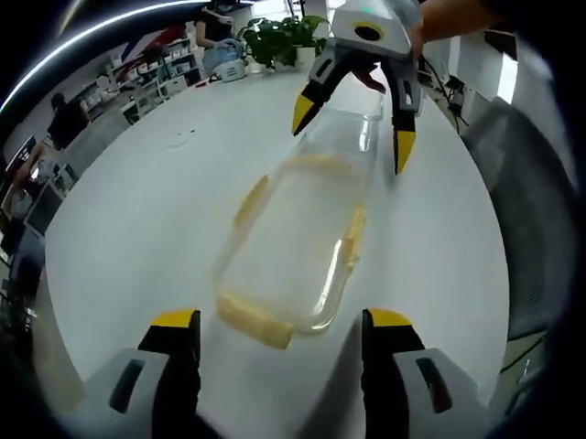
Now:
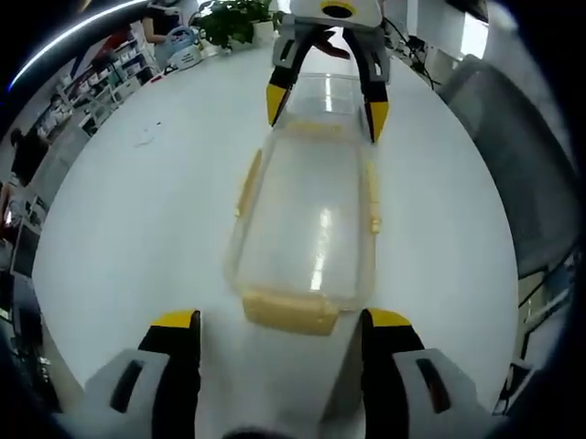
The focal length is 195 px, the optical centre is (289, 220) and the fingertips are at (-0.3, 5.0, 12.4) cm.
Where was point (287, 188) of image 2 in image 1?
[285, 215]
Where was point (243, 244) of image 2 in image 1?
[231, 257]
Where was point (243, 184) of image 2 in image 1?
[242, 202]
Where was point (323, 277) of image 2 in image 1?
[296, 298]
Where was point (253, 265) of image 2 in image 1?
[236, 276]
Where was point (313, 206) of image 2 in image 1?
[306, 236]
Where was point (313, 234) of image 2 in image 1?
[298, 261]
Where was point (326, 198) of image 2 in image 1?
[320, 230]
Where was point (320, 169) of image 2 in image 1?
[321, 203]
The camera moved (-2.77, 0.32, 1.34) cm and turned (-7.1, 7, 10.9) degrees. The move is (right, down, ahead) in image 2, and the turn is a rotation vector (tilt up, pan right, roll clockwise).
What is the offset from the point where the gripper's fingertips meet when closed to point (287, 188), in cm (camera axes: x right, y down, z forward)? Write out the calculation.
Match in image 1: (285, 215)
Lens distortion: small
Corrected for the turn = (285, 215) rotated by (7.1, -7, -10.9) degrees = (258, 194)
Disparity in x = 258 - 287 = -29 px
Pixels from centre = 258 - 289 = -31 px
Depth = (focal length · move right - pixels from centre · move ahead) / disparity = (195 · (-2.77) - (-31) · 1.34) / (-29) = (-540.15 - (-41.54)) / (-29) = -498.61 / (-29) = 17.2 cm
Right of the camera = (x - centre x) · depth / focal length = (287 - 289) · 17.2 / 195 = -0.2 cm
Down from the camera = (y - centre y) · depth / focal length = (188 - 220) · 17.2 / 195 = -2.8 cm
Offset = (right, down, depth) - fingertips = (-0.2, -2.8, 17.2) - (-0.3, 5.0, 12.4) = (0.1, -7.8, 4.8) cm
Between the fingers? no
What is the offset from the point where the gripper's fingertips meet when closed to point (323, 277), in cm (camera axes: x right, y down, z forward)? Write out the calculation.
Match in image 1: (296, 298)
Lens distortion: small
Corrected for the turn = (296, 298) rotated by (7.1, -7, -10.9) degrees = (284, 271)
Disparity in x = 284 - 323 = -39 px
Pixels from centre = 284 - 289 = -5 px
Depth = (focal length · move right - pixels from centre · move ahead) / disparity = (195 · (-2.77) - (-5) · 1.34) / (-39) = (-540.15 - (-6.7)) / (-39) = -533.45 / (-39) = 13.7 cm
Right of the camera ≈ 2.5 cm
Down from the camera ≈ 4.2 cm
Offset = (right, down, depth) - fingertips = (2.5, 4.2, 13.7) - (-0.3, 5.0, 12.4) = (2.8, -0.8, 1.3) cm
Between the fingers? maybe
